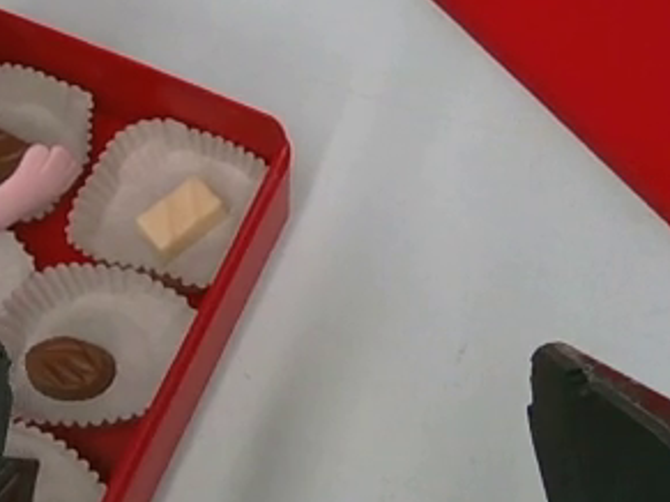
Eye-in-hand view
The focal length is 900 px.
Compare the depth of the red box at pixel <183, 404> and the point at <337, 224>; which is closer to the camera?
The nearer one is the red box at pixel <183, 404>.
How far does the camera sit from the pale tabletop at pixel <401, 461>?
About 13.9 in from the camera.
Tell me how far into the scene the point at <436, 394> sits, measured from the camera.
Estimated at 14.3 in.
If I'm looking through this camera, how far away is the point at <427, 247>?
Close to 15.3 in.
How far is the point at <512, 231> from where the picture was taken?
About 15.5 in.
how far away is the point at <166, 312> from the camera in this shot
It's roughly 14.0 in from the lens.
How far is the point at <636, 270> from where the picture was taken?
Approximately 15.3 in.
